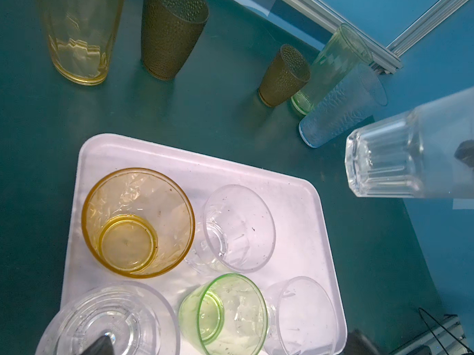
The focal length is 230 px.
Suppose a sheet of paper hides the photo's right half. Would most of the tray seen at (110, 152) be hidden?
No
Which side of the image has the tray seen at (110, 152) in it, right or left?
Left
